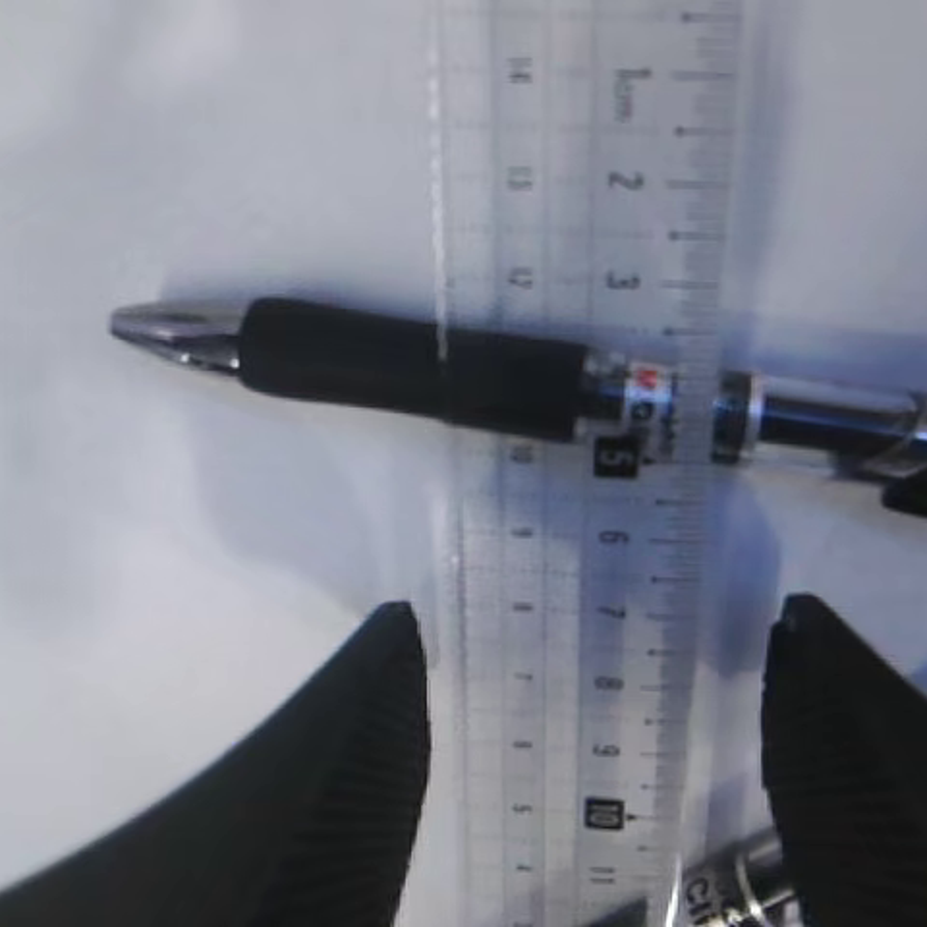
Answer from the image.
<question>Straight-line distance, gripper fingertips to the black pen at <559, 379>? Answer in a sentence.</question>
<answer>The distance from the fingertips to the black pen at <559, 379> is 3.4 cm.</answer>
